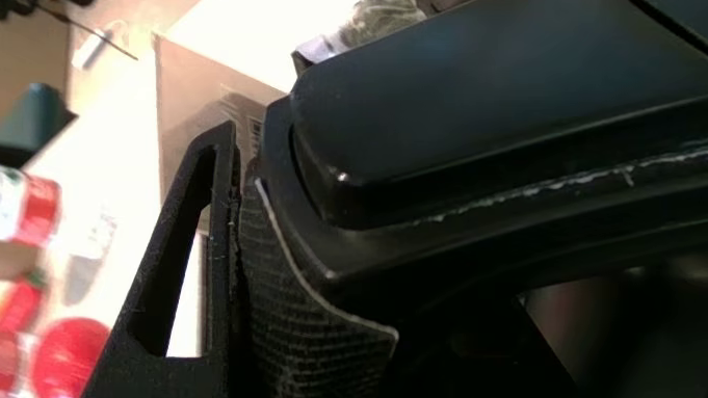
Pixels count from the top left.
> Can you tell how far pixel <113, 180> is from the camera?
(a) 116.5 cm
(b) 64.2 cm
(b) 64.2 cm
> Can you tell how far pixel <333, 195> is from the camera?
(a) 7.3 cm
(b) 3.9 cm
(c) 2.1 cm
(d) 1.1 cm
(a) 7.3 cm
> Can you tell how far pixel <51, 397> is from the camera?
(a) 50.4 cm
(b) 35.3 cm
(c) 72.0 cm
(a) 50.4 cm
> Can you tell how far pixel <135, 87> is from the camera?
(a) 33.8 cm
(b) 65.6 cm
(b) 65.6 cm
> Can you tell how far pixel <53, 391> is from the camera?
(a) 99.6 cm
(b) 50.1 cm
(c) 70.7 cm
(b) 50.1 cm
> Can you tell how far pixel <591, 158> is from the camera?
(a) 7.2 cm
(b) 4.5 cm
(a) 7.2 cm
